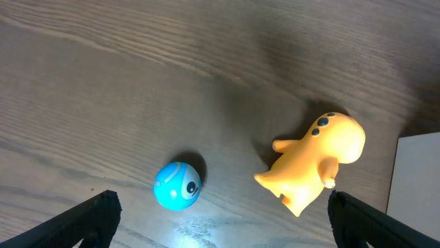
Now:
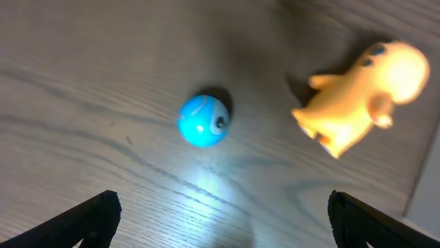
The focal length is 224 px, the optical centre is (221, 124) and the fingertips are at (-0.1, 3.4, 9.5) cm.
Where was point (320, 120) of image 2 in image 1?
[278, 182]
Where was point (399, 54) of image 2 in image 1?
[340, 124]
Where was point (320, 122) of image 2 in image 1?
[278, 184]
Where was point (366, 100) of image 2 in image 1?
[316, 164]
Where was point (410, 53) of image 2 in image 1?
[348, 123]
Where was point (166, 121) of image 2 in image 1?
[145, 185]
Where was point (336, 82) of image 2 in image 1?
[294, 147]
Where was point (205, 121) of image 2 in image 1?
[177, 187]
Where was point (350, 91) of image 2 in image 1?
[302, 157]
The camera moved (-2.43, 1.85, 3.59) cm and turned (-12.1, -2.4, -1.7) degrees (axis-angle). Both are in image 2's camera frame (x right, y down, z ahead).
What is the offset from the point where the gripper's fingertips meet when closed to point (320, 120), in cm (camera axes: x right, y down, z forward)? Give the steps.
Match in image 1: (278, 182)
Lens distortion: small
Without the rotation = (278, 182) rotated by (12.1, 2.4, 1.7) degrees = (285, 136)
Disparity in x = 285 - 320 = -35 px
Pixels from centre = 285 - 221 = 64 px
Depth = (focal length × move right - pixels from centre × move ahead) / disparity = (224 × (-2.43) - 64 × 3.59) / (-35) = (-544.32 - 229.76) / (-35) = -774.08 / (-35) = 22.1 cm
Right of the camera = (x - centre x) × depth / focal length = (320 - 221) × 22.1 / 224 = 9.8 cm
Down from the camera = (y - centre y) × depth / focal length = (120 - 124) × 22.1 / 224 = -0.4 cm
Offset = (right, down, depth) - fingertips = (9.8, -0.4, 22.1) - (-0.1, 3.4, 9.5) = (9.9, -3.8, 12.6) cm
Would the fingertips close on that exact spot? no
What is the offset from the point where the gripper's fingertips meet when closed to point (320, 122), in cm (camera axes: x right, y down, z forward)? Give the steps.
Match in image 1: (278, 184)
Lens distortion: small
Without the rotation = (278, 184) rotated by (12.1, 2.4, 1.7) degrees = (285, 137)
Disparity in x = 285 - 320 = -35 px
Pixels from centre = 285 - 221 = 64 px
Depth = (focal length × move right - pixels from centre × move ahead) / disparity = (224 × (-2.43) - 64 × 3.59) / (-35) = (-544.32 - 229.76) / (-35) = -774.08 / (-35) = 22.1 cm
Right of the camera = (x - centre x) × depth / focal length = (320 - 221) × 22.1 / 224 = 9.8 cm
Down from the camera = (y - centre y) × depth / focal length = (122 - 124) × 22.1 / 224 = -0.2 cm
Offset = (right, down, depth) - fingertips = (9.8, -0.2, 22.1) - (-0.1, 3.4, 9.5) = (9.9, -3.6, 12.6) cm
Would the fingertips close on that exact spot? no
